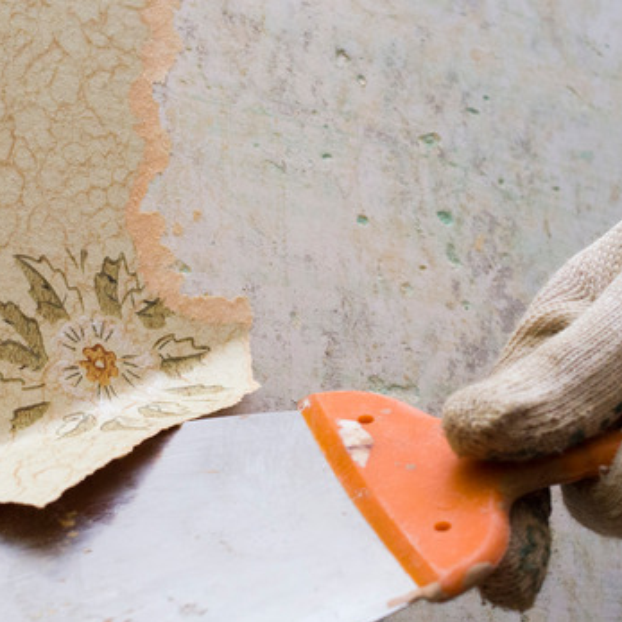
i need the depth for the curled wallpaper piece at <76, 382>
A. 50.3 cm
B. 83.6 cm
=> A.
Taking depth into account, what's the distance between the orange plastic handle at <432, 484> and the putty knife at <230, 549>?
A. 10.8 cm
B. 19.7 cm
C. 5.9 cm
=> C.
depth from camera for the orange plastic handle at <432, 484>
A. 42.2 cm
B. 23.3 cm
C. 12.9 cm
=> A.
